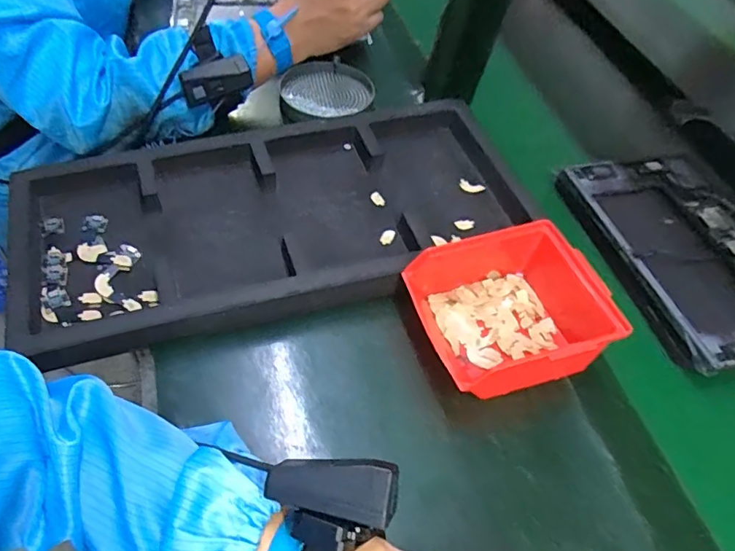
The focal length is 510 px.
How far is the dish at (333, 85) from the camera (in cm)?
64.0
